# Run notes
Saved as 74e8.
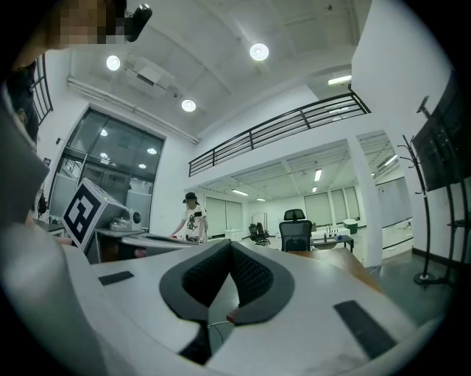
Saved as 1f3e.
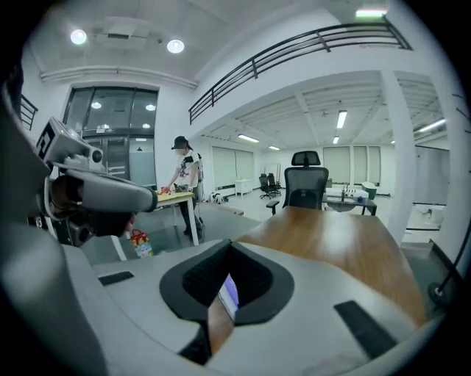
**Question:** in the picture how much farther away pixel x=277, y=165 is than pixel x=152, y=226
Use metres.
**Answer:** Approx. 4.06 m

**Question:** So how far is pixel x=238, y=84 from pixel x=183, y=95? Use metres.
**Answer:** Approx. 2.70 m

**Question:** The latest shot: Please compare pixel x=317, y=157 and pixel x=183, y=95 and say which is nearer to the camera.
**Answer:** Pixel x=317, y=157

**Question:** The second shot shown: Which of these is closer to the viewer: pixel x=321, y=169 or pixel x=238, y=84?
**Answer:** Pixel x=321, y=169

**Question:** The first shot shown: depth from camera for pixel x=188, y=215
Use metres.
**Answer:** Approx. 1.95 m

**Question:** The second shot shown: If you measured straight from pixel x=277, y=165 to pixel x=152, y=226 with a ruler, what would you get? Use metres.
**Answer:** Approx. 6.39 m

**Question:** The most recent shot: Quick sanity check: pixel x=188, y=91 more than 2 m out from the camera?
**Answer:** Yes

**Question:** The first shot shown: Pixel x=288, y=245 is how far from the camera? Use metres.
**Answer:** Approx. 1.49 m

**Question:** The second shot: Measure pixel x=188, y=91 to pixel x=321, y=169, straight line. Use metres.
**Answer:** Approx. 5.24 m

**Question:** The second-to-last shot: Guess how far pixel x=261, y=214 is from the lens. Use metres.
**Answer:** Approx. 6.84 m

